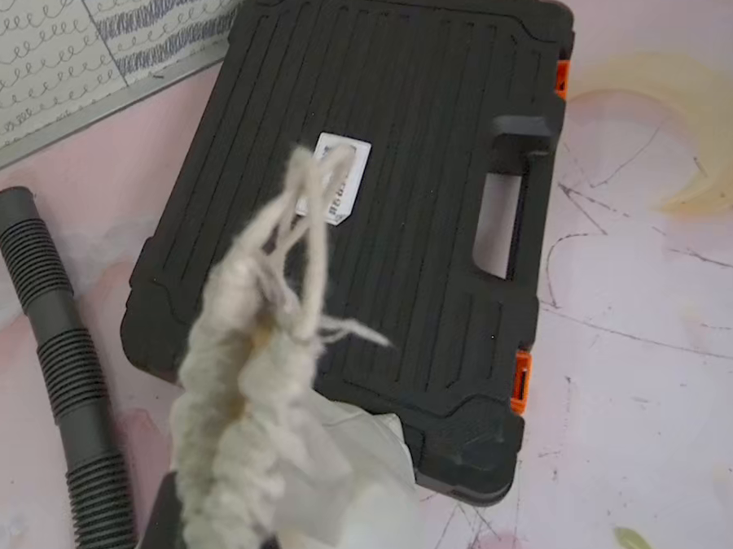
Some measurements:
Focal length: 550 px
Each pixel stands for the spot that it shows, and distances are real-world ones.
Checking: how far is the point at <541, 232> from the point at <633, 320>? Answer: About 9.5 cm.
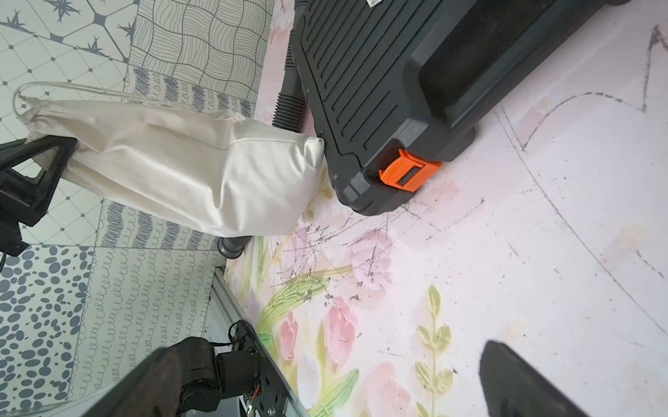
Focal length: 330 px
Checking: how far is the point at <569, 225> from the point at <667, 108>? Answer: About 8.4 cm.
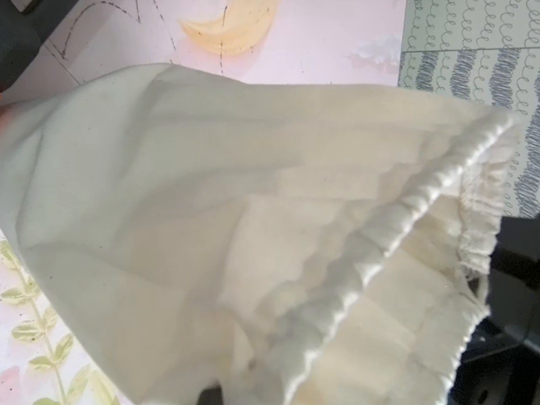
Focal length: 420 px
Checking: how far is the point at <382, 25> from the point at <2, 347>? Answer: About 57.5 cm.
